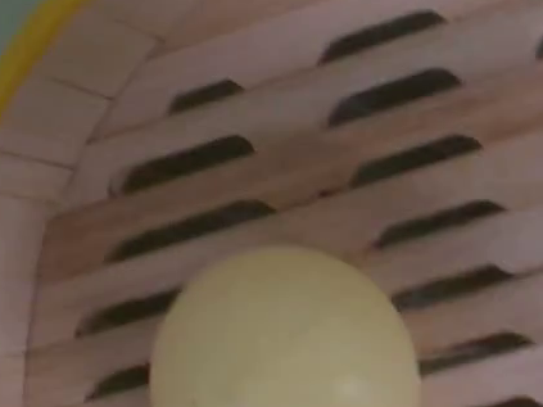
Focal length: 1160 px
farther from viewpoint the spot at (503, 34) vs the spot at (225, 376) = spot at (503, 34)
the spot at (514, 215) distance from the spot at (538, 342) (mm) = 28
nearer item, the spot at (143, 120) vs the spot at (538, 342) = spot at (538, 342)
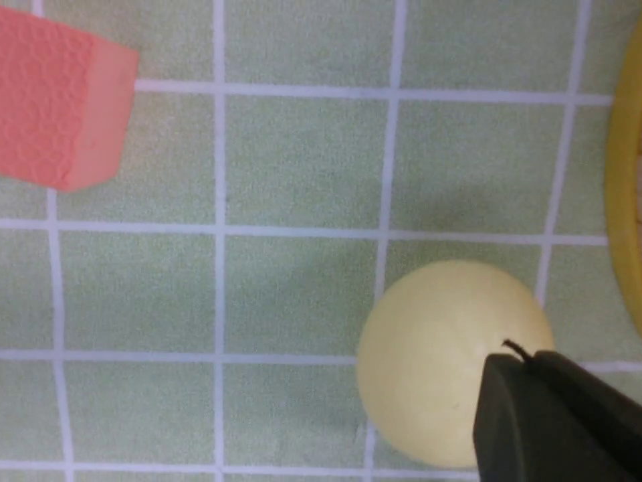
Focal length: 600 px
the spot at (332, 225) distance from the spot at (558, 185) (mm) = 64
